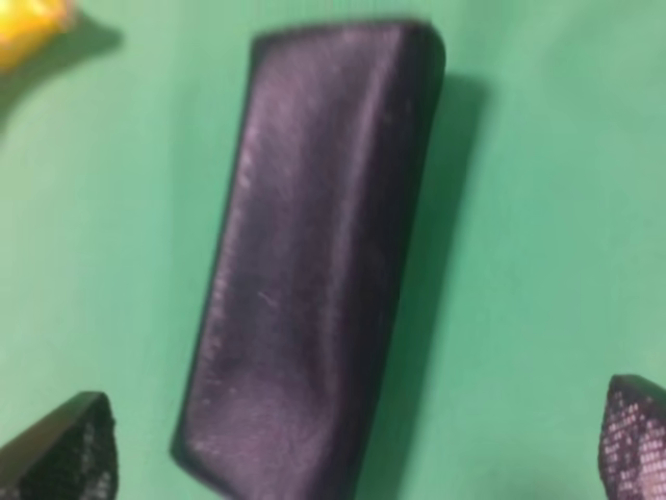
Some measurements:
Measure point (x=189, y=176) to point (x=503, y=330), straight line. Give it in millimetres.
Just about 143 mm.

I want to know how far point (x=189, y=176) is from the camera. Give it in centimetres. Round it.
About 27 cm.

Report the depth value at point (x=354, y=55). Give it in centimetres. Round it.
Approximately 22 cm.

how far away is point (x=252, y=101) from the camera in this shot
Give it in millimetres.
It's about 234 mm away.

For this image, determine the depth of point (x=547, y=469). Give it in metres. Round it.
Somewhere near 0.23 m.

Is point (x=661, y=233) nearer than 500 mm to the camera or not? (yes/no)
yes

